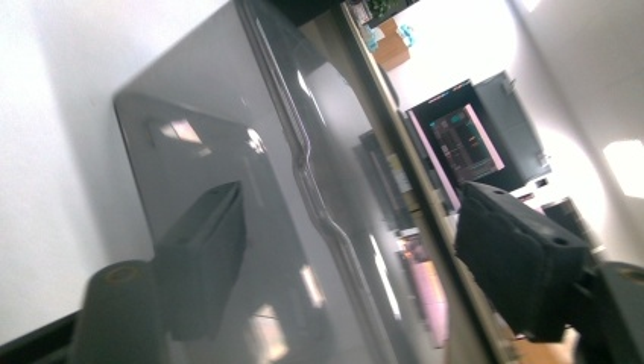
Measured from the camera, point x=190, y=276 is 7 cm away.
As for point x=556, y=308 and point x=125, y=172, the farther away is point x=125, y=172.
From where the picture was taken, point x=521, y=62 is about 345 cm away.
